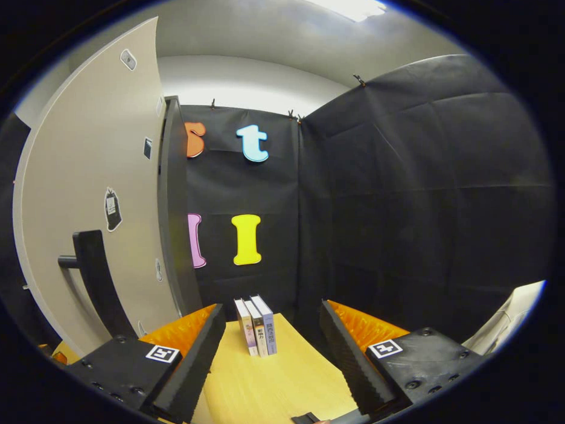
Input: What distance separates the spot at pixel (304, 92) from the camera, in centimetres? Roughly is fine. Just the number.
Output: 119
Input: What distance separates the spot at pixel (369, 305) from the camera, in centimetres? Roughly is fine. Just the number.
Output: 55
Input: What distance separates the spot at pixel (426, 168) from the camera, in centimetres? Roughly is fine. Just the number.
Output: 42
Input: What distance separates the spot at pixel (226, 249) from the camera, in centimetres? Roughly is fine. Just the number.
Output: 80
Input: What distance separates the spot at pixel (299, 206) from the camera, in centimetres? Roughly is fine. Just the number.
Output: 101
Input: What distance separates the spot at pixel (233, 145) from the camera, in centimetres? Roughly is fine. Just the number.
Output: 86
